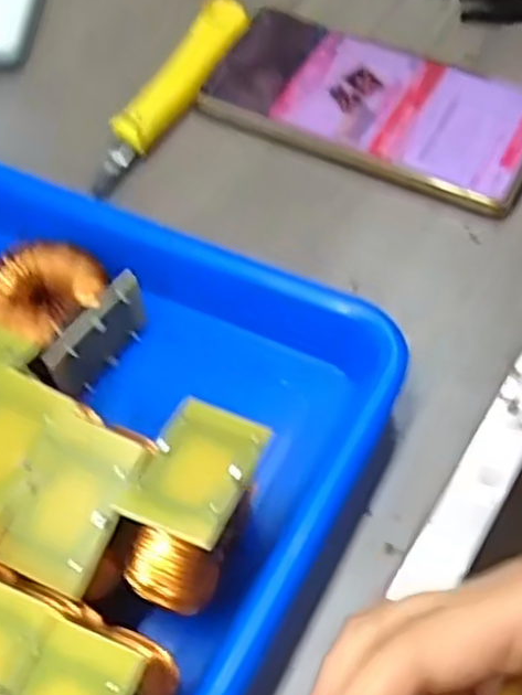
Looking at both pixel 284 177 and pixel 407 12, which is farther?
pixel 407 12

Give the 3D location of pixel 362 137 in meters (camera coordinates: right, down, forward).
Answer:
(0.048, -0.094, 0.393)

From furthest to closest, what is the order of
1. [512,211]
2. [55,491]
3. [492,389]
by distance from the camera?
[512,211]
[492,389]
[55,491]

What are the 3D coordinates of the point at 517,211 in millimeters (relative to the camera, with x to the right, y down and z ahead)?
(117, -59, 374)

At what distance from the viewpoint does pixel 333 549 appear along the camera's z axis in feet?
0.952

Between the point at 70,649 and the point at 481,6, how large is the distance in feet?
1.260

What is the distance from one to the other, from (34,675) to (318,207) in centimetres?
25.2

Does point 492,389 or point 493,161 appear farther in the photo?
point 493,161

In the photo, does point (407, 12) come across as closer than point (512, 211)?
No

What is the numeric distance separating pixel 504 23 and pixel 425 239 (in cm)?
14.7

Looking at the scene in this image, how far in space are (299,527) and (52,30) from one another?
12.19 inches

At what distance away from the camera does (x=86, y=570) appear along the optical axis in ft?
0.772

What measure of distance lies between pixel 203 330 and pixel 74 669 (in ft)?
0.539

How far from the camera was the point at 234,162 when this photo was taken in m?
0.408

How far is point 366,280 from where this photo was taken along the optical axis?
363mm

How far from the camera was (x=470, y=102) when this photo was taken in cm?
40.4

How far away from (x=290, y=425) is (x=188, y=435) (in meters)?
0.071

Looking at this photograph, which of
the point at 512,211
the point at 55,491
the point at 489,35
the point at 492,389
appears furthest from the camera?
the point at 489,35

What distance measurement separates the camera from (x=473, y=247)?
1.213 feet

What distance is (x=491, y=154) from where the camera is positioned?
0.384 m

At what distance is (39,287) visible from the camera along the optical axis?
329 mm

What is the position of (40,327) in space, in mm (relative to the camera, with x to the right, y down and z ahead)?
(-82, -6, 314)

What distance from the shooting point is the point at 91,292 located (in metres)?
0.325
